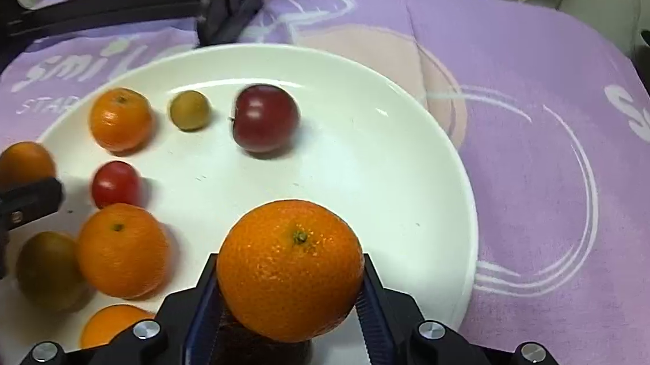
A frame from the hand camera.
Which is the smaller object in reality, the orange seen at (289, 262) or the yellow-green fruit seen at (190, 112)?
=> yellow-green fruit
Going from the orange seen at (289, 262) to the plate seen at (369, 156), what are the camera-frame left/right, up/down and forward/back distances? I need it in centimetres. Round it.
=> right 4, then up 3, then forward 10
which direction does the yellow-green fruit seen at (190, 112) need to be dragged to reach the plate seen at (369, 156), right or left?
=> right
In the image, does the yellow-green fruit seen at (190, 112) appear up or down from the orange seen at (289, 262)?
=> up
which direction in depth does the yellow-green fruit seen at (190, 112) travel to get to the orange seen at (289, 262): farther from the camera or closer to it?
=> closer
